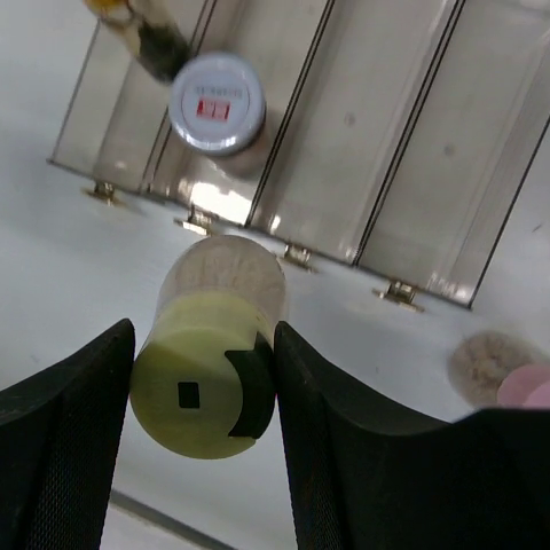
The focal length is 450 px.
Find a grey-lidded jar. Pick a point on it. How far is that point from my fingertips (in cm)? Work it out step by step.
Where the fingertips would meet: at (203, 329), depth ~ 14.9 cm
Grey-lidded jar: at (217, 111), depth ~ 28.2 cm
Forward = object depth - fingertip depth = 28.2 - 14.9 = 13.3 cm
Right of the fingertips ~ 0.3 cm
Down from the fingertips ~ -12.0 cm
Straight-line distance = sqrt(forward**2 + right**2 + down**2) = sqrt(13.3**2 + 0.3**2 + (-12.0)**2) = 17.9 cm
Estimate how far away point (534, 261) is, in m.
0.339
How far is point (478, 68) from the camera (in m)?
0.341
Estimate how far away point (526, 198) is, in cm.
33.8
